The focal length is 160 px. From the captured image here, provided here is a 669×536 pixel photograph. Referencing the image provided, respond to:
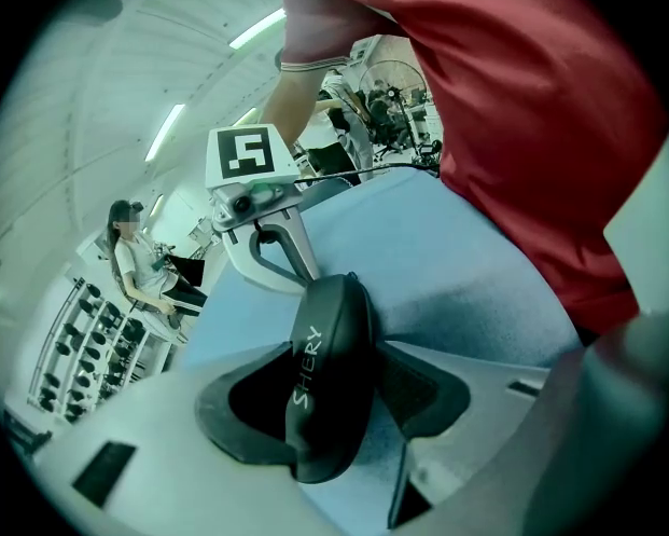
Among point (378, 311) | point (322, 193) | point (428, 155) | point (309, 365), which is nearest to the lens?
point (309, 365)

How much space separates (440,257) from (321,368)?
0.508 ft

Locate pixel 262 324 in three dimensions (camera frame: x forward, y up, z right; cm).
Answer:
(23.3, -8.7, -11.2)

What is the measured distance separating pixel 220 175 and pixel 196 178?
19.590 ft

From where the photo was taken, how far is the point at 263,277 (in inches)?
6.47

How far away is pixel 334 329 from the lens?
109mm

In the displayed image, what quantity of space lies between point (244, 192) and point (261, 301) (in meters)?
0.19

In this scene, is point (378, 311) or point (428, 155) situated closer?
point (378, 311)

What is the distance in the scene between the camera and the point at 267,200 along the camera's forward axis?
0.17 m

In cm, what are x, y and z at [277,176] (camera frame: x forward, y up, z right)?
(16.0, 10.1, -6.3)

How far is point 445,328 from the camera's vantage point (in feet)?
0.38

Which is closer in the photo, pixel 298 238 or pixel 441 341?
pixel 441 341

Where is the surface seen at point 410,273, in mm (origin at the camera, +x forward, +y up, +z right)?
(162, -6, 81)

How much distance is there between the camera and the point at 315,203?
45.2 centimetres

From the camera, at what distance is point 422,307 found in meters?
0.14

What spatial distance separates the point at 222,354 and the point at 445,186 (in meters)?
0.47

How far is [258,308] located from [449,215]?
0.33m

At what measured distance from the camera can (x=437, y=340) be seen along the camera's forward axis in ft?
0.37

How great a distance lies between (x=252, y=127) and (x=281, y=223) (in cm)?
12.1

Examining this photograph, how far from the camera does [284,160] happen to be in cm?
16.2

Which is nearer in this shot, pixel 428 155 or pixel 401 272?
pixel 401 272

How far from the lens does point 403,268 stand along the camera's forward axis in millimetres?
171

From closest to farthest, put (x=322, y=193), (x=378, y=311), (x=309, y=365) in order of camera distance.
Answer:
1. (x=309, y=365)
2. (x=378, y=311)
3. (x=322, y=193)
